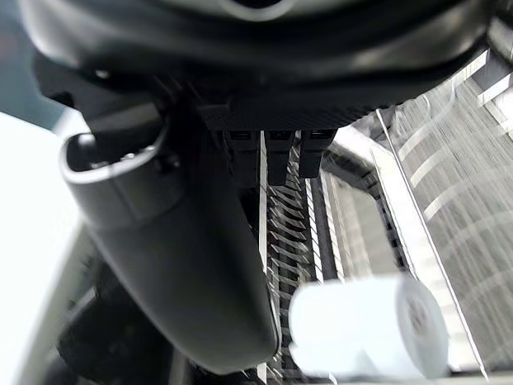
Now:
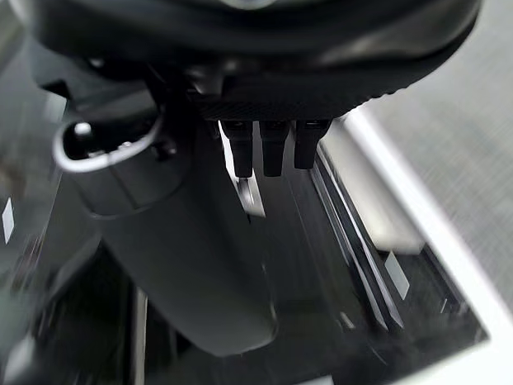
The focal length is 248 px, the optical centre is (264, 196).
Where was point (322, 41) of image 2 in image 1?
on the gripper
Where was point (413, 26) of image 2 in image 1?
on the gripper
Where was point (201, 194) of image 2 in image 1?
on the gripper
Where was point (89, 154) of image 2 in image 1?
on the gripper
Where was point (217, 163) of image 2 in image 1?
on the gripper
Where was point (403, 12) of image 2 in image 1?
on the gripper
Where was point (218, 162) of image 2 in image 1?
on the gripper
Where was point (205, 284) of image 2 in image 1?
on the gripper
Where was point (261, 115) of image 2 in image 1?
on the gripper
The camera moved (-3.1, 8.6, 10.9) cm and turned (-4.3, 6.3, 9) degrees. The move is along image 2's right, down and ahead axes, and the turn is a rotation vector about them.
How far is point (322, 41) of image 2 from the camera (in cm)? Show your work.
In image 1: it moves with the camera, so can't triangulate
Depth ≈ 4.4 cm
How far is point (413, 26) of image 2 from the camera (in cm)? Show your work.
In image 1: it moves with the camera, so can't triangulate
Depth ≈ 4.3 cm
